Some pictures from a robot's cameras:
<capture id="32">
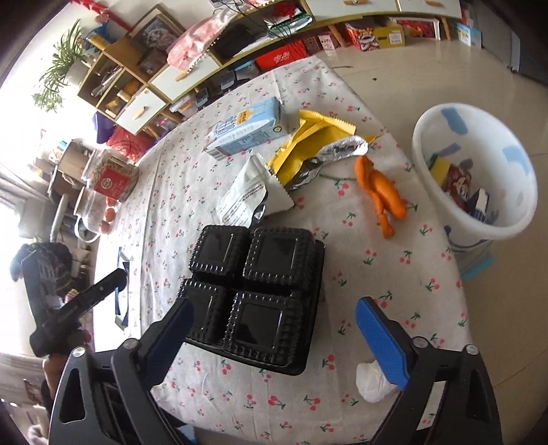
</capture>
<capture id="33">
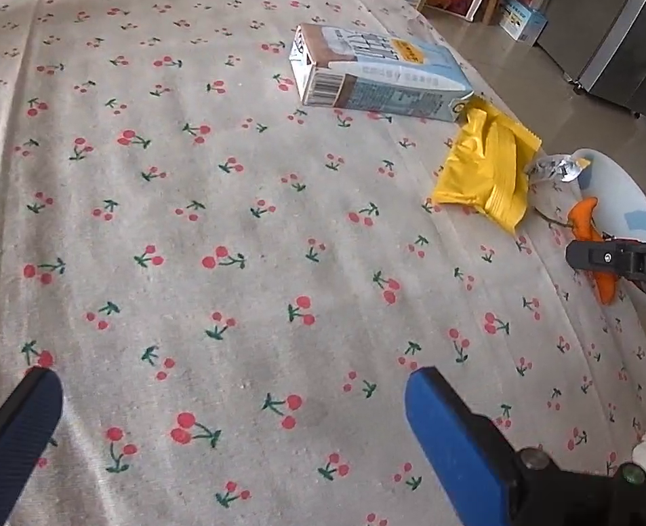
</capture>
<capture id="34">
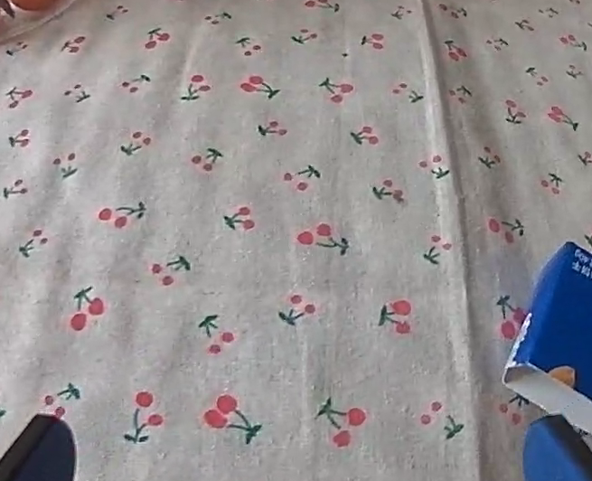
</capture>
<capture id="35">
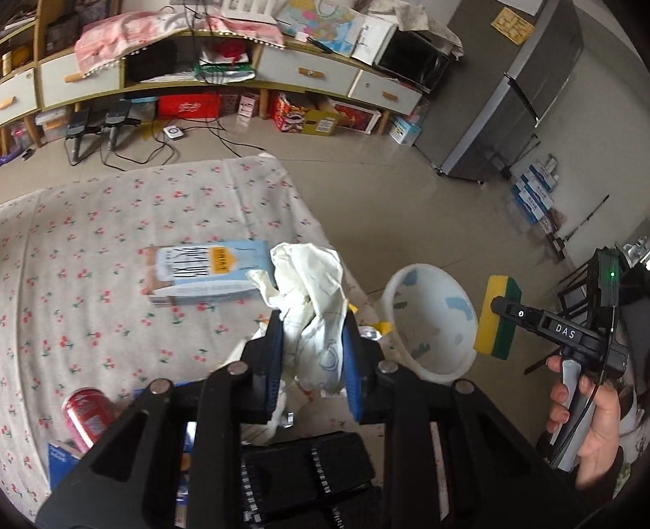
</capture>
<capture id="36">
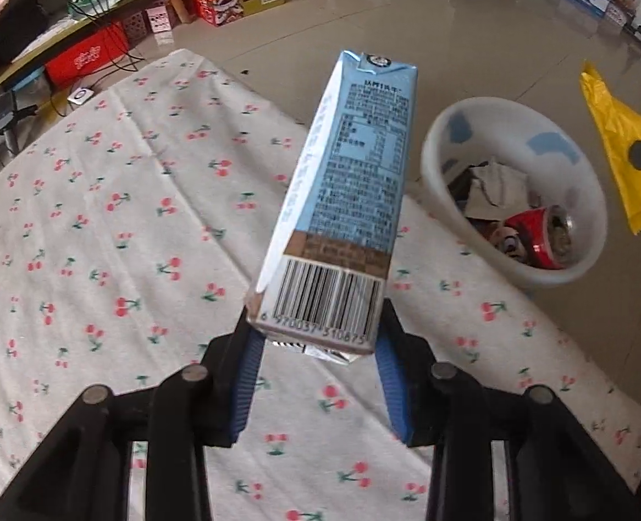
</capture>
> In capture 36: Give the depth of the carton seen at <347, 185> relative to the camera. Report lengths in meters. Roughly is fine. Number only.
0.10
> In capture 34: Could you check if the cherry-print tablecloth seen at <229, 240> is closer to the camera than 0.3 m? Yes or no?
Yes
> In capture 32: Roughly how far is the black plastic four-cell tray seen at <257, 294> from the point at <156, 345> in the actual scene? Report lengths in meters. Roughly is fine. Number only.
0.08
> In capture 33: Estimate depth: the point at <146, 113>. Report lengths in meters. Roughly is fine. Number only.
0.21
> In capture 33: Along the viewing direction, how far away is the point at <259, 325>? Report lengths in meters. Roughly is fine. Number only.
0.17
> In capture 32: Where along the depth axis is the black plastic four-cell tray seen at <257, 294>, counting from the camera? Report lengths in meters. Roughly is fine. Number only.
0.14
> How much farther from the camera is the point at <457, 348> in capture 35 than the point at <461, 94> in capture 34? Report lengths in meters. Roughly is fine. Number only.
0.12
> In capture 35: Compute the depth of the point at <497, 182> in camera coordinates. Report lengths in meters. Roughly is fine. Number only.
2.18
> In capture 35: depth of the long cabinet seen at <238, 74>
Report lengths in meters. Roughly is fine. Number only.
0.74
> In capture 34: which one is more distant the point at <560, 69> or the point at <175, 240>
point at <560, 69>
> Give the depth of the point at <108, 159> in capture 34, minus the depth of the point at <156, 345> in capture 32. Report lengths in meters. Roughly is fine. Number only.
0.16
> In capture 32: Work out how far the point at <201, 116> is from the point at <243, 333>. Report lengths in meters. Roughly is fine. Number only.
0.43
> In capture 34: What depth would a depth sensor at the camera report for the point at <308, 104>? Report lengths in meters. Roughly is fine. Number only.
0.25
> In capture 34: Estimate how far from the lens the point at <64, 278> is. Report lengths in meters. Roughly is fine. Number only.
0.20
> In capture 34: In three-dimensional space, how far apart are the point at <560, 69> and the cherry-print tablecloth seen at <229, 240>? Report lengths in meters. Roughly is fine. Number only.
0.21
